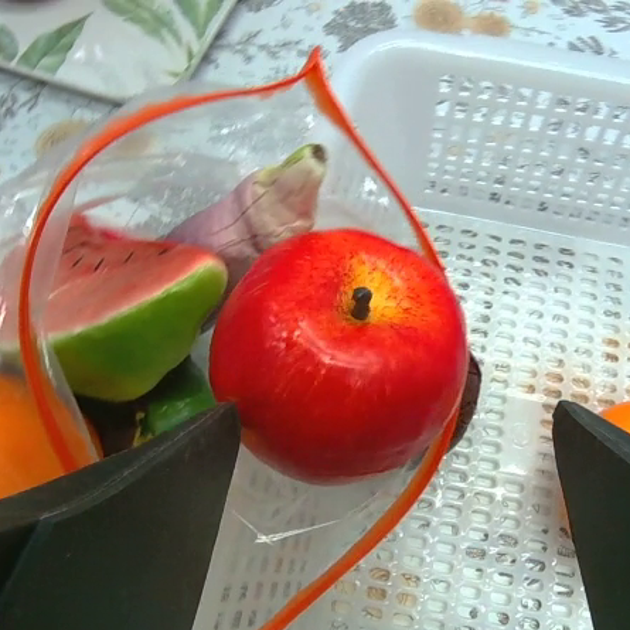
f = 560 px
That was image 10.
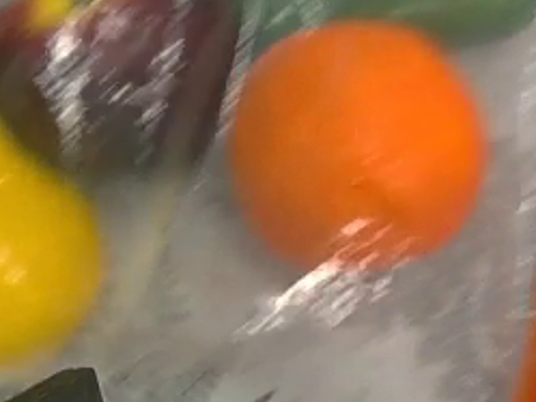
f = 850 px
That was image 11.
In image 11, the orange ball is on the right.
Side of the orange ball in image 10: left.
